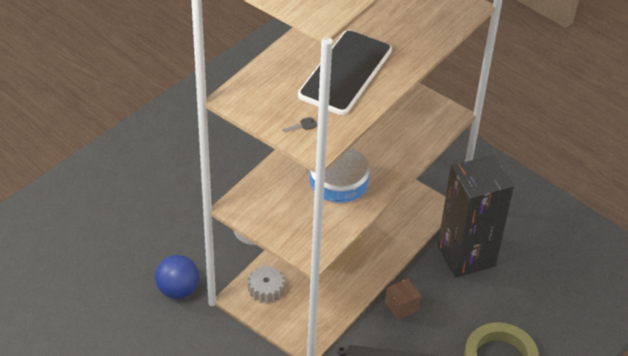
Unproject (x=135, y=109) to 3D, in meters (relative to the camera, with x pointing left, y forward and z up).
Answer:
(0.500, 3.454, 0.192)

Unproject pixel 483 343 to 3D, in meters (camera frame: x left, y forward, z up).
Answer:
(-0.255, 1.850, -0.247)

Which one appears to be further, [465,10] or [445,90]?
[445,90]

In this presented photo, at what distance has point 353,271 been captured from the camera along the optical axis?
75.86 inches

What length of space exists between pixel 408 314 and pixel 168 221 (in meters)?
0.418

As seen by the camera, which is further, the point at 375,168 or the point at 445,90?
the point at 445,90

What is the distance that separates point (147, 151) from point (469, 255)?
0.580 m

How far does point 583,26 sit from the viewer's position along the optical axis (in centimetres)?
374.9

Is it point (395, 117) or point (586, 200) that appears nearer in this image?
point (395, 117)

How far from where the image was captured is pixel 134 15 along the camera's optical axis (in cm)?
371.9

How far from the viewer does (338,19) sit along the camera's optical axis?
135.8 cm

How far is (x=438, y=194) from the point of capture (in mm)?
2039

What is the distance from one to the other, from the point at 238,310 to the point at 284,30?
651 mm

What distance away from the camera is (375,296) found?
1.897 m

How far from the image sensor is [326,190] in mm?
1723

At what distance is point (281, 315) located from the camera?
1867mm

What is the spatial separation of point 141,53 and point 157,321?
6.106ft

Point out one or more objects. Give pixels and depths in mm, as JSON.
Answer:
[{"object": "can", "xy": [345, 178], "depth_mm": 1725}, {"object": "ball", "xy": [177, 277], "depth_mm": 1843}]
